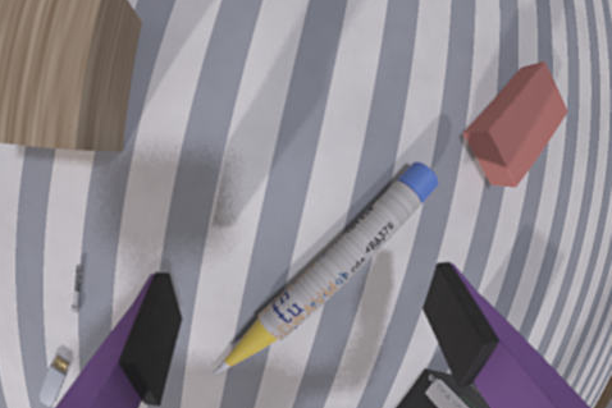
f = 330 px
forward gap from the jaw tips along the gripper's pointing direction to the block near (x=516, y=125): 5 cm
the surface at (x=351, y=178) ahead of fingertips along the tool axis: 5 cm
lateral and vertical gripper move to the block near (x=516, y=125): right: 11 cm and up: 6 cm
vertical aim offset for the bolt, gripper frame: down: 1 cm
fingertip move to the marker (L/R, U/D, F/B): right: 1 cm, up: 0 cm and forward: 2 cm
